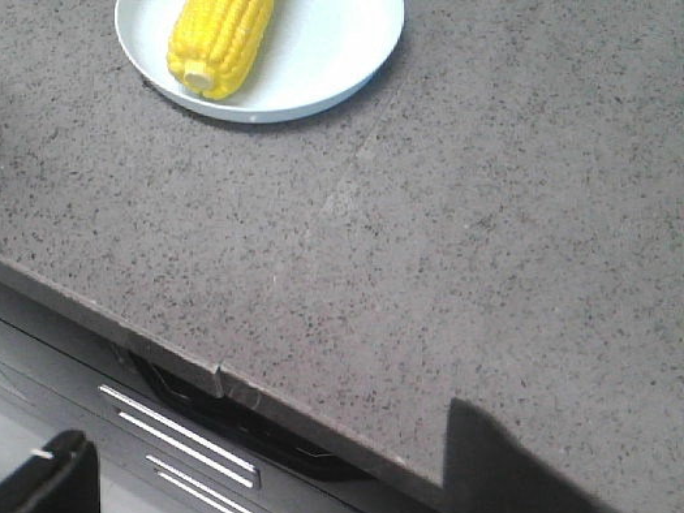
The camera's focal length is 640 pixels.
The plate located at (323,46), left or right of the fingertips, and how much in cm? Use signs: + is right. 3.4
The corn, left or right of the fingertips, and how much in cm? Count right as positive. -3.1
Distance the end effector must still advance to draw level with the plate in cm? 35.5
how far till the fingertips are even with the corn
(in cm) 29.7
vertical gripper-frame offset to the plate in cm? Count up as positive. 7.7
